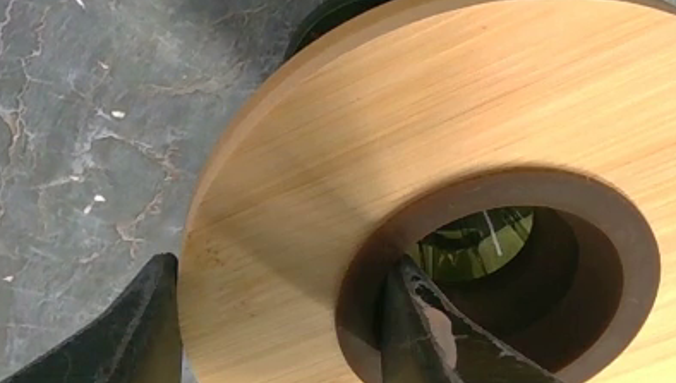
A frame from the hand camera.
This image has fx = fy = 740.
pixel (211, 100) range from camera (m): 0.218
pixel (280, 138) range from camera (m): 0.118
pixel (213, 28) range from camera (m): 0.206
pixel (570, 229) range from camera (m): 0.148
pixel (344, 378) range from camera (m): 0.150
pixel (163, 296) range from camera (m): 0.116
